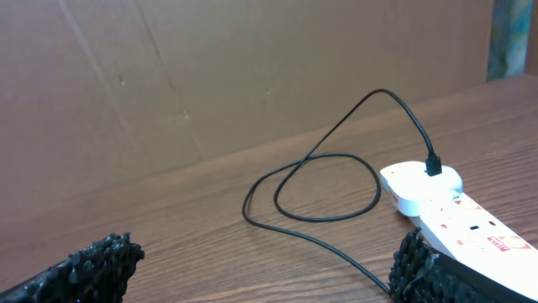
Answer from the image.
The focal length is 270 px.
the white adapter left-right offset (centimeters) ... 18.6 to the right
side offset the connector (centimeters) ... 18.1 to the right
